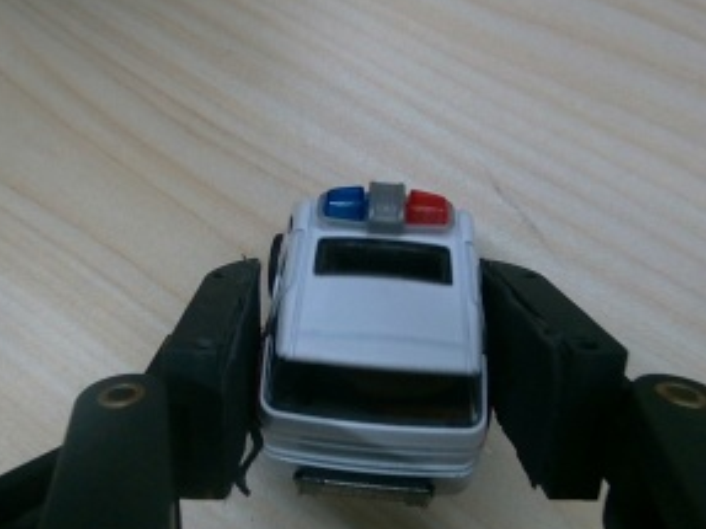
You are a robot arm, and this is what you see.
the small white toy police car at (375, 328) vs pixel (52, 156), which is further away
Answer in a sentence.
From the camera's viewpoint, the farther of the small white toy police car at (375, 328) and pixel (52, 156) is pixel (52, 156).
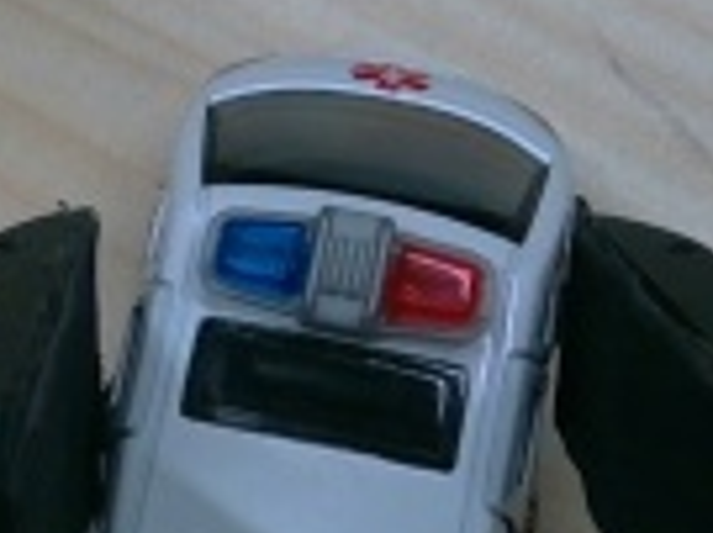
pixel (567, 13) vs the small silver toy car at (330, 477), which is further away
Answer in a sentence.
From the camera's viewpoint, the farther of pixel (567, 13) and the small silver toy car at (330, 477) is pixel (567, 13).
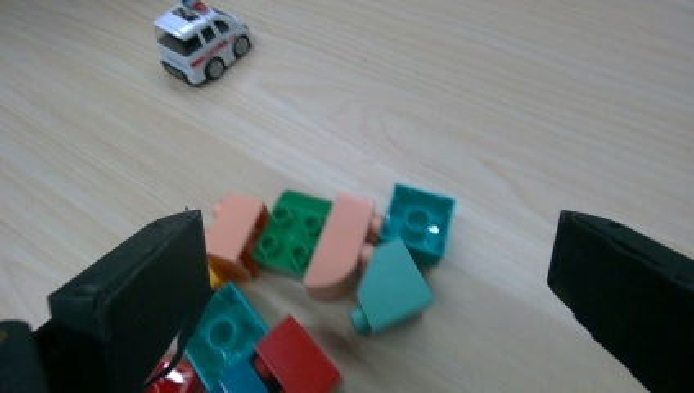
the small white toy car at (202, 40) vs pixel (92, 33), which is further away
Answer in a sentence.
From the camera's viewpoint, the farther of the small white toy car at (202, 40) and pixel (92, 33) is pixel (92, 33).
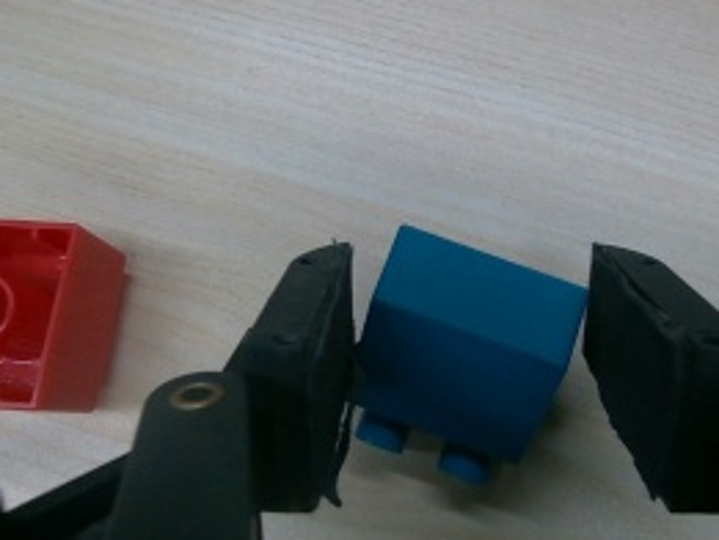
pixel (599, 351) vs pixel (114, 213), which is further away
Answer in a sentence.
From the camera's viewpoint, the farther of pixel (599, 351) and pixel (114, 213) is pixel (114, 213).
